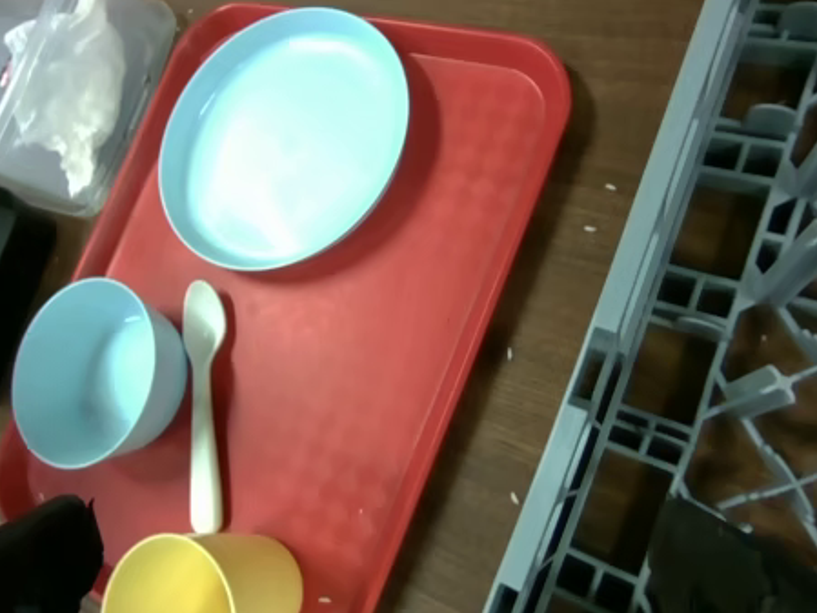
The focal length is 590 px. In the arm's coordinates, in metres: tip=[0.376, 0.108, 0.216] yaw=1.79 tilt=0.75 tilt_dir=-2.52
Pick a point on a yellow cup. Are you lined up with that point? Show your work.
Yellow cup: pixel (204, 586)
Going straight down, the gripper lands at: (520, 482)
Offset right in the picture ≈ -0.166 m
Offset up in the picture ≈ -0.057 m
Picture right, in the arm's axes = (cos(yaw), sin(yaw)) = (cos(1.79), sin(1.79)) = (-0.217, 0.976)
Picture up, in the arm's axes = (-sin(yaw), cos(yaw)) = (-0.976, -0.217)
Move = offset right × picture right + offset up × picture up = -0.166 × (-0.217, 0.976) + (-0.057) × (-0.976, -0.217) = (0.092, -0.150) m
Goal = tip + move = (0.376, 0.108) + (0.092, -0.150) = (0.468, -0.042) m
Length of the move = √(0.092² + (-0.150)²) = 0.176 m
Lined up (within 0.02 m)? 0.176 ≥ 0.02, so no
